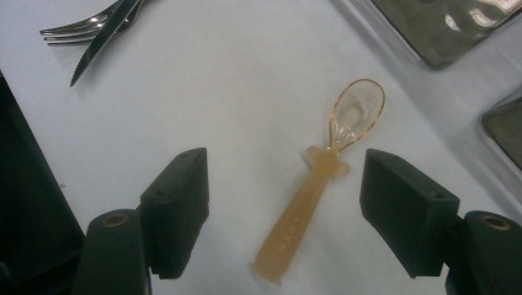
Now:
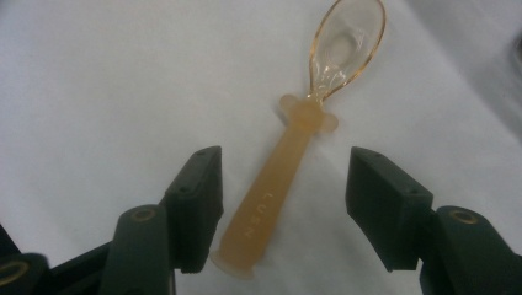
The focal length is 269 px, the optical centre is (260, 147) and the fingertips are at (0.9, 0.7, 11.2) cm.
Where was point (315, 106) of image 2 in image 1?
[333, 155]
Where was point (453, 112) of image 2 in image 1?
[436, 166]
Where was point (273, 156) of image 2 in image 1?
[301, 191]
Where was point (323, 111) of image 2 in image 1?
[338, 159]
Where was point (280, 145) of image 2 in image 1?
[305, 184]
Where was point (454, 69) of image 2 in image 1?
[436, 135]
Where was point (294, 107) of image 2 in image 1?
[318, 155]
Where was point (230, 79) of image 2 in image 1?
[270, 131]
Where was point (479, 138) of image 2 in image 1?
[456, 187]
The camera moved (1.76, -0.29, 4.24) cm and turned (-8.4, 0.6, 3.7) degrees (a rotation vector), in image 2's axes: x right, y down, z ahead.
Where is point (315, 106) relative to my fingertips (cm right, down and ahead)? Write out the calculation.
Same point in image 1: (333, 155)
Lens distortion: small
Without the rotation = (333, 155) rotated by (8.4, -0.6, -3.7) degrees = (330, 111)
Disparity in x = 330 - 315 = 15 px
Pixels from centre = 330 - 260 = 70 px
Depth = (focal length · move right - pixels from centre · move ahead) / disparity = (269 · 1.76 - 70 · 4.24) / 15 = (473.44 - 296.8) / 15 = 176.64 / 15 = 11.8 cm
Right of the camera = (x - centre x) · depth / focal length = (315 - 260) · 11.8 / 269 = 2.4 cm
Down from the camera = (y - centre y) · depth / focal length = (106 - 147) · 11.8 / 269 = -1.8 cm
From the fingertips = (right, down, depth) - fingertips = (2.4, -1.8, 11.8) - (0.9, 0.7, 11.2) = (1.5, -2.5, 0.6) cm
Between the fingers? no
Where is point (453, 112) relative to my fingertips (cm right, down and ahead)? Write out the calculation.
Same point in image 1: (436, 166)
Lens distortion: small
Without the rotation = (436, 166) rotated by (8.4, -0.6, -3.7) degrees = (432, 115)
Disparity in x = 432 - 453 = -21 px
Pixels from centre = 432 - 260 = 172 px
Depth = (focal length · move right - pixels from centre · move ahead) / disparity = (269 · 1.76 - 172 · 4.24) / (-21) = (473.44 - 729.28) / (-21) = -255.84 / (-21) = 12.2 cm
Right of the camera = (x - centre x) · depth / focal length = (453 - 260) · 12.2 / 269 = 8.8 cm
Down from the camera = (y - centre y) · depth / focal length = (112 - 147) · 12.2 / 269 = -1.6 cm
From the fingertips = (right, down, depth) - fingertips = (8.8, -1.6, 12.2) - (0.9, 0.7, 11.2) = (7.9, -2.3, 1.0) cm
Between the fingers? no
